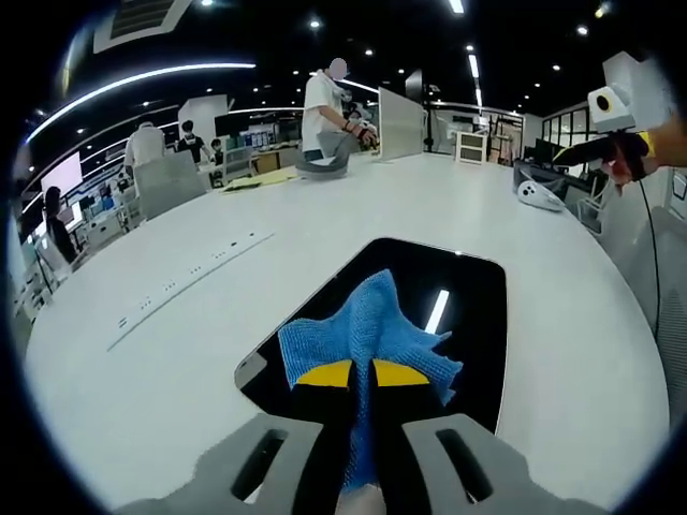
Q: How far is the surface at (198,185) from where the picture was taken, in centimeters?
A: 116.0
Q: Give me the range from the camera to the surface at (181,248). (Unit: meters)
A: 0.302
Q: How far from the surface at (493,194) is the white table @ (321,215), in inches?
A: 17.4
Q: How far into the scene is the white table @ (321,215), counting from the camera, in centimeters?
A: 37.0
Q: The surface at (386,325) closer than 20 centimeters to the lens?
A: yes
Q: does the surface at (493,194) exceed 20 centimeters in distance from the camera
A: yes
